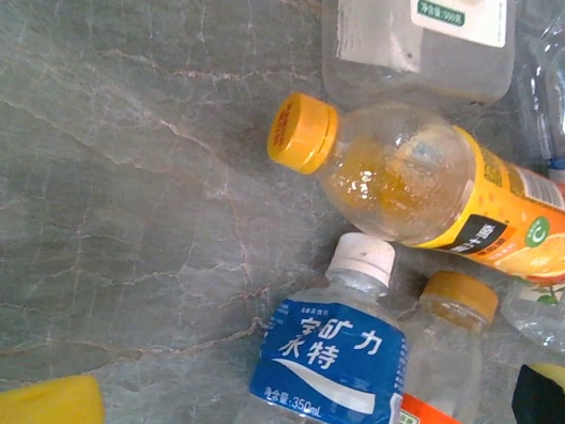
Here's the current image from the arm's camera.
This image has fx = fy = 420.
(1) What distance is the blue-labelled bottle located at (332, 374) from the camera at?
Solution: 16.2 cm
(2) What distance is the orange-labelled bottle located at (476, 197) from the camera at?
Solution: 18.1 cm
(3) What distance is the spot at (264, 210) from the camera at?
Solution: 20.6 cm
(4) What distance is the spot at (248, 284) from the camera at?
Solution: 20.5 cm
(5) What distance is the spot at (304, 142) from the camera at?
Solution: 16.5 cm
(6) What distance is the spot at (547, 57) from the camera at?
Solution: 24.8 cm
